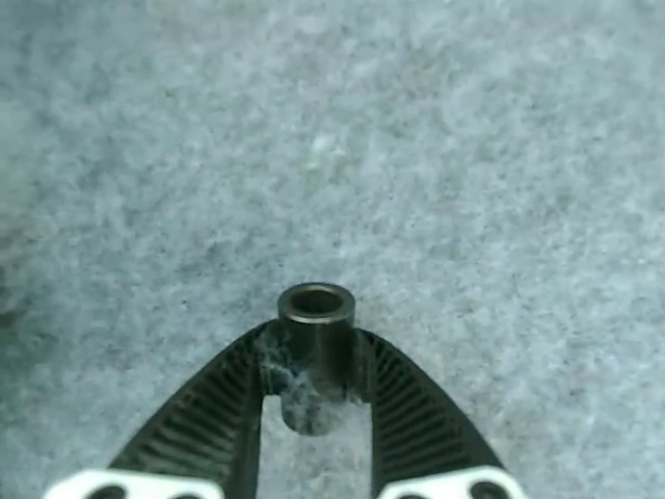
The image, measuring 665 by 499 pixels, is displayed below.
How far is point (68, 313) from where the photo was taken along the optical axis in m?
0.14

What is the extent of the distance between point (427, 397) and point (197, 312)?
73 millimetres

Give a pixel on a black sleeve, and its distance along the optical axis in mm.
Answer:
(316, 306), 115 mm

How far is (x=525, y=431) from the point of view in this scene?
137 mm

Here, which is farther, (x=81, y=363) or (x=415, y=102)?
(x=81, y=363)

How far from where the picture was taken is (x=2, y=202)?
5.35 inches

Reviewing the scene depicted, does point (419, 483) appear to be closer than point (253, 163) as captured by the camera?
Yes

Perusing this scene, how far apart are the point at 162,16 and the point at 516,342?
12.9 centimetres

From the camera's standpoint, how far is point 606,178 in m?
0.12

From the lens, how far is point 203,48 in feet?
0.40

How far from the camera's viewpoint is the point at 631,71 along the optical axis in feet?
0.38

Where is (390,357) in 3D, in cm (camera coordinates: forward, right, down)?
(11.1, 1.1, 2.5)

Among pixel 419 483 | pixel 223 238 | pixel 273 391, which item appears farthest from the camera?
pixel 223 238

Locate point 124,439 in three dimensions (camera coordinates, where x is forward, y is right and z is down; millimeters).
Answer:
(148, -69, 59)

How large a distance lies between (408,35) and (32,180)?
11.1cm

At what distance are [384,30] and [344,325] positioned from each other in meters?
0.07

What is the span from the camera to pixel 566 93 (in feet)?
0.39

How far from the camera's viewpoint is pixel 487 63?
4.63 inches
